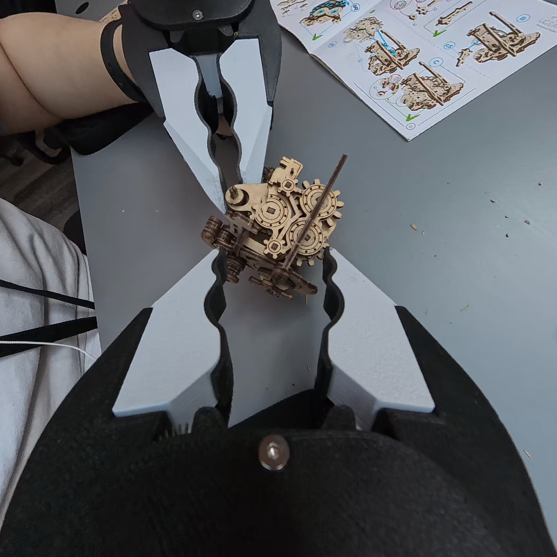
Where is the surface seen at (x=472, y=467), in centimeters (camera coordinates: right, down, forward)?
(3.8, 3.7, 5.3)

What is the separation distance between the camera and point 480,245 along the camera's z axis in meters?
0.159

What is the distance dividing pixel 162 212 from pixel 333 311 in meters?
0.222

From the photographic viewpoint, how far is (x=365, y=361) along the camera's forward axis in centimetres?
7.3

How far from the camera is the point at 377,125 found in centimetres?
20.7

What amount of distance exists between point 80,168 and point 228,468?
1.348 feet

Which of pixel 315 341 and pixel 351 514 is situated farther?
pixel 315 341

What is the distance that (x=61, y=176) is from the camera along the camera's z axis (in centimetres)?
165.0

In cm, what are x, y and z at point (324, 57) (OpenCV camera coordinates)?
(4.4, -21.3, 24.3)

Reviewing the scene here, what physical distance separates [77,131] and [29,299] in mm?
228

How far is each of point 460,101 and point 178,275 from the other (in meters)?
0.259

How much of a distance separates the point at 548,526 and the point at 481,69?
0.279 meters

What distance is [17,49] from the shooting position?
26.4cm

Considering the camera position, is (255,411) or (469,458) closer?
(469,458)

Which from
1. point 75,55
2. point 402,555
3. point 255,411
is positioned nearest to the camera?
point 402,555

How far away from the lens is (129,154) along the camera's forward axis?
30.5 cm

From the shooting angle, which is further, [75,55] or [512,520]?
[75,55]

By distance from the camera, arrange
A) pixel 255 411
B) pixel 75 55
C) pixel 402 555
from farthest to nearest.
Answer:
pixel 75 55 > pixel 255 411 > pixel 402 555

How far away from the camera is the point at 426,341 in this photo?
0.079 metres

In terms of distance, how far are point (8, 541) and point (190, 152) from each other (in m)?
0.155

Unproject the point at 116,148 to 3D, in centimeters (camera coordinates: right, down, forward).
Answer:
(-20.0, -16.1, 31.7)

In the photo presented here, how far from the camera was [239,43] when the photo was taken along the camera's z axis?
0.488ft

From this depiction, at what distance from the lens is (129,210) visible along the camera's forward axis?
0.275m
